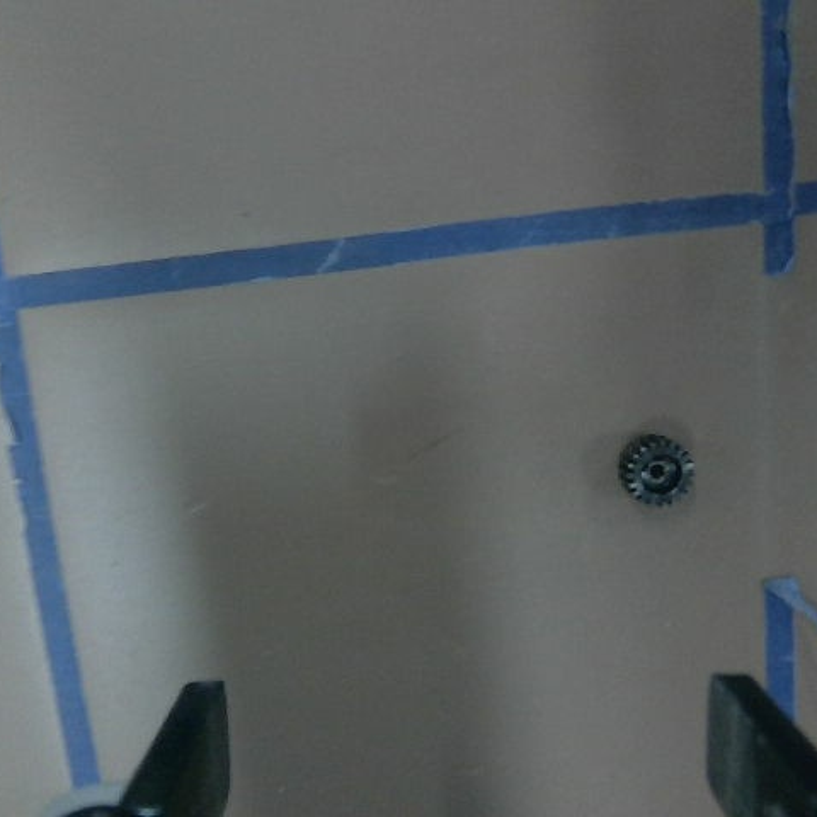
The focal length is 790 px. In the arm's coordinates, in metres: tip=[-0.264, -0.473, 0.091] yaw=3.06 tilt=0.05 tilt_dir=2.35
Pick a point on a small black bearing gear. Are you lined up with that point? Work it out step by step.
Small black bearing gear: at (656, 463)
Spot straight below the gripper: (427, 538)
Offset right in the image ≈ 0.074 m
Offset up in the image ≈ 0.025 m
Image right, in the arm's axes = (cos(yaw), sin(yaw)) = (cos(3.06), sin(3.06)) = (-0.997, 0.082)
Image up, in the arm's axes = (-sin(yaw), cos(yaw)) = (-0.082, -0.997)
Move = offset right × image right + offset up × image up = 0.074 × (-0.997, 0.082) + 0.025 × (-0.082, -0.997) = (-0.076, -0.019) m
New position = tip + move = (-0.264, -0.473) + (-0.076, -0.019) = (-0.340, -0.492) m
Distance to move = √((-0.076)² + (-0.019)²) = 0.078 m
Lined up (within 0.02 m)? 0.078 ≥ 0.02, so no
